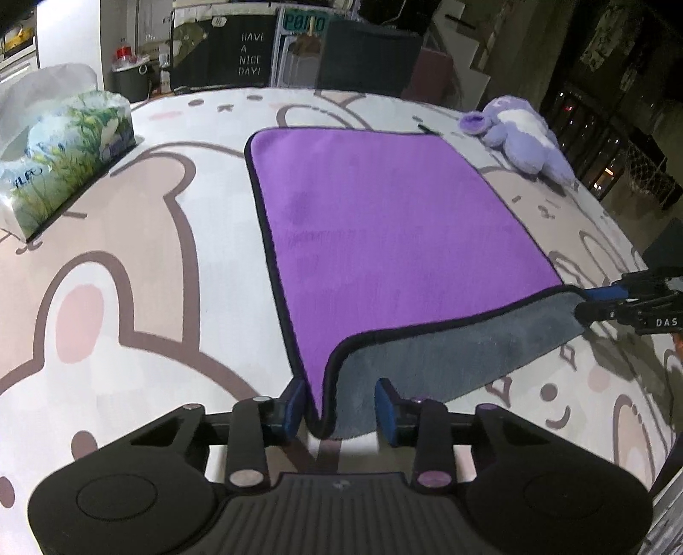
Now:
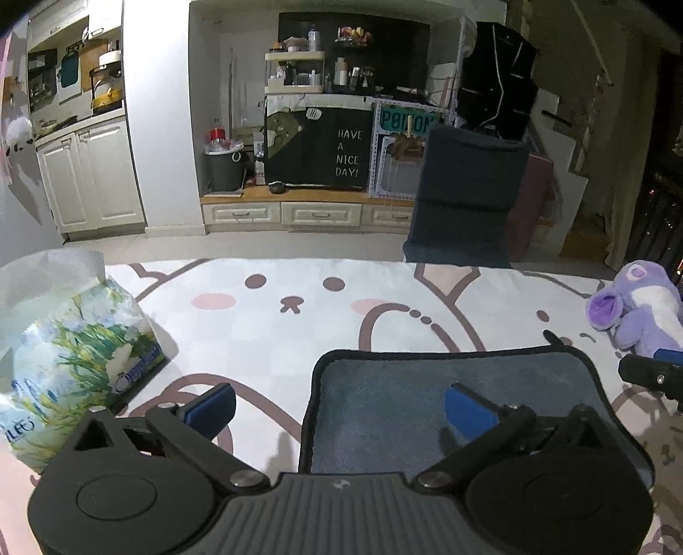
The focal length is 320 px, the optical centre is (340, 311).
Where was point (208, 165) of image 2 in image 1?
[115, 82]
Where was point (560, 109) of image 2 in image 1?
[465, 14]
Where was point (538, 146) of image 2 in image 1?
[439, 45]
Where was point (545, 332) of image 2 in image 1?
[419, 125]
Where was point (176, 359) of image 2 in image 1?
[143, 143]
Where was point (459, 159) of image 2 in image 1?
[356, 44]
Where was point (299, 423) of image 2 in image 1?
[241, 150]
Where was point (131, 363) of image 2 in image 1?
[115, 138]
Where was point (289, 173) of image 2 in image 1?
[194, 78]
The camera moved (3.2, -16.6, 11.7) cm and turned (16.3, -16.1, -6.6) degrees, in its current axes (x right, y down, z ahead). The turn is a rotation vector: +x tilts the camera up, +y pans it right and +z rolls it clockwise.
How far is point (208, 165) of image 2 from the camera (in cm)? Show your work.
Same point in image 1: (115, 82)
Lens distortion: too large to triangulate
Depth ≈ 170.6 cm
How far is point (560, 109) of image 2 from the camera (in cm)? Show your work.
Same point in image 1: (465, 14)
Lens distortion: too large to triangulate
Depth ≈ 131.7 cm
